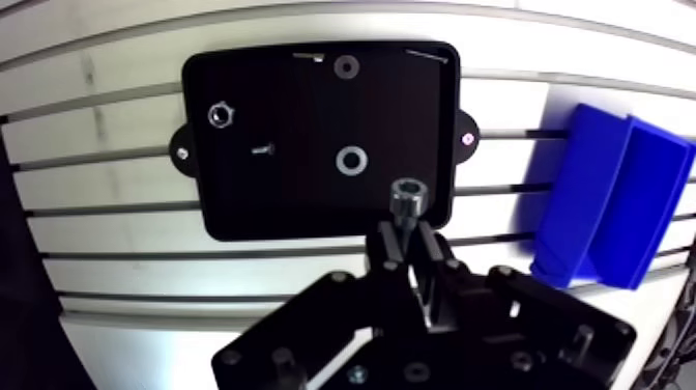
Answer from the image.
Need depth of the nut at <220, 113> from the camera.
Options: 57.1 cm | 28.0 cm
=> 28.0 cm
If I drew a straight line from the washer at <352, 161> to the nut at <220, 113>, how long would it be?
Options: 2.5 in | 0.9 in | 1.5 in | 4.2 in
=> 4.2 in
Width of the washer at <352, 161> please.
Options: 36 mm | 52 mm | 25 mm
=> 25 mm
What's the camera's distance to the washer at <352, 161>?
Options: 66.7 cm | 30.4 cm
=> 30.4 cm
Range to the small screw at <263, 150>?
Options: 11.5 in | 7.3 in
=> 11.5 in
